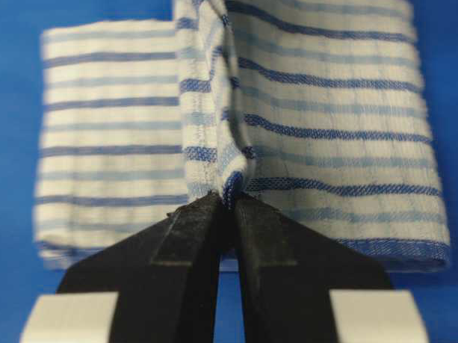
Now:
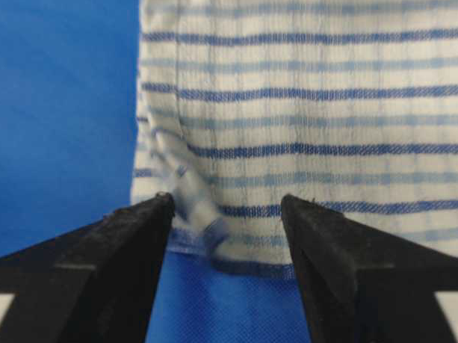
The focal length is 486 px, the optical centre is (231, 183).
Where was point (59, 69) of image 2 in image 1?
out of view
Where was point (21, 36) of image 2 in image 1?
out of view
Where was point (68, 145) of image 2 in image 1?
out of view
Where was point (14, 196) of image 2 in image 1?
out of view
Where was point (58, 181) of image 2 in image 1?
out of view
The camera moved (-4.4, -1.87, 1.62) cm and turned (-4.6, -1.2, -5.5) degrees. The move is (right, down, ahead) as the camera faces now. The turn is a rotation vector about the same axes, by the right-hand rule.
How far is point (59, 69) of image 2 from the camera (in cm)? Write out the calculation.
In image 1: out of view, so can't triangulate
Depth ~ 24.0 cm
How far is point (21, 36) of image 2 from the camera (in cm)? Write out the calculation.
In image 1: out of view, so can't triangulate
Depth ~ 24.6 cm
